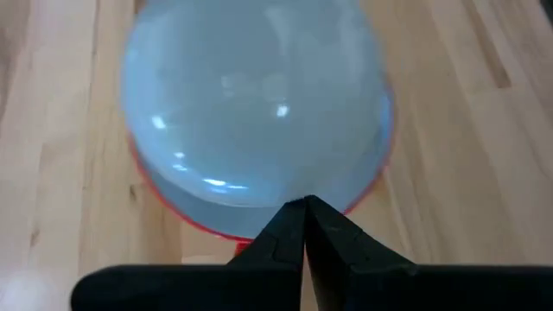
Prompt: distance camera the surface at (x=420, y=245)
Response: 9.0in

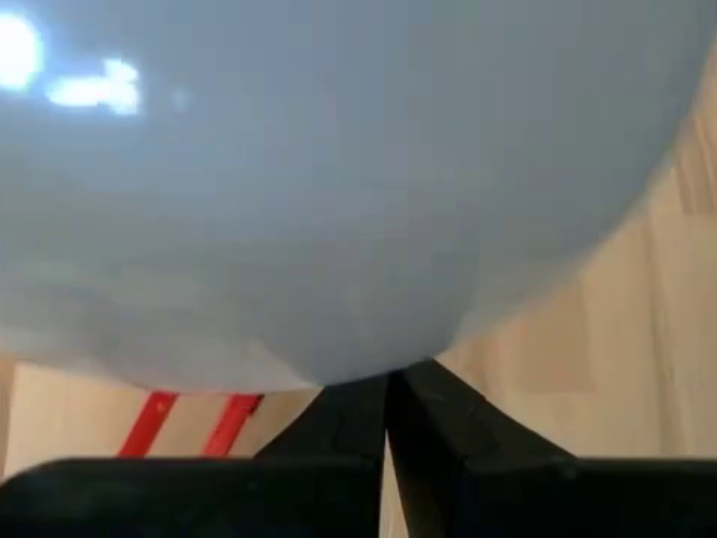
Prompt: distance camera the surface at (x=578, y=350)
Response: 10.1in

